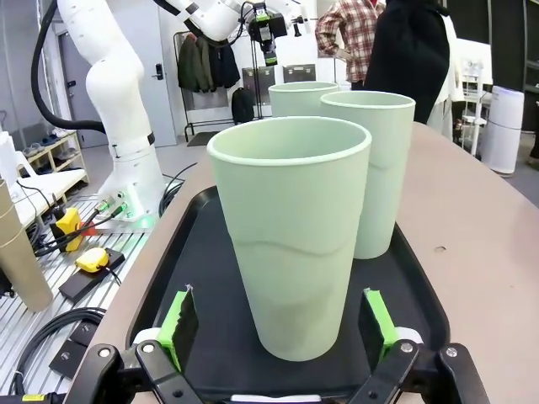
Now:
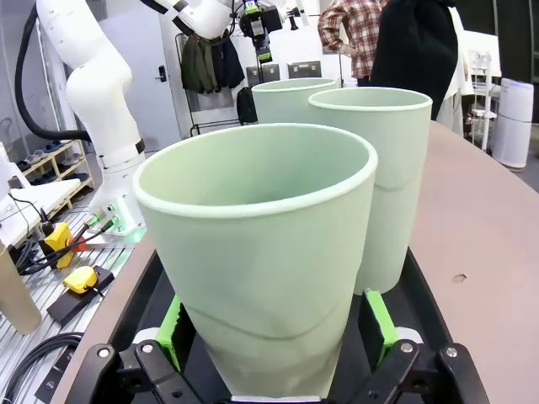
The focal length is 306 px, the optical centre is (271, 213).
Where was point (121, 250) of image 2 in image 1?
[130, 235]
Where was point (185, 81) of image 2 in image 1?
[182, 79]
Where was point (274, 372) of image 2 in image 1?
[305, 277]
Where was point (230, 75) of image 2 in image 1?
[226, 75]
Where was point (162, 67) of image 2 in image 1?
[159, 65]
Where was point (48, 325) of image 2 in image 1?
[60, 302]
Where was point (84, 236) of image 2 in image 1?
[94, 221]
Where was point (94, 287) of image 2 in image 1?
[106, 266]
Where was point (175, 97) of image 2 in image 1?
[171, 95]
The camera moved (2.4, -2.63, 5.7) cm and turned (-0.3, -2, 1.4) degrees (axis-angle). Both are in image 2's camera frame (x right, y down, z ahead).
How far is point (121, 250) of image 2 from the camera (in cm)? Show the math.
In image 1: (130, 235)
Lens distortion: too large to triangulate
Depth by eye ≈ 60.5 cm
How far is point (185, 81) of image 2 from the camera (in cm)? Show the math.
In image 1: (182, 79)
Lens distortion: too large to triangulate
Depth by eye ≈ 361.3 cm
